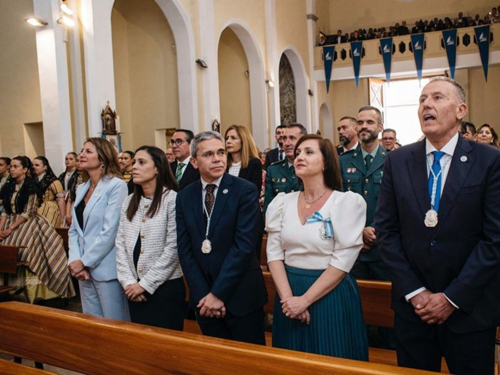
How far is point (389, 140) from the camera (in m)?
5.559
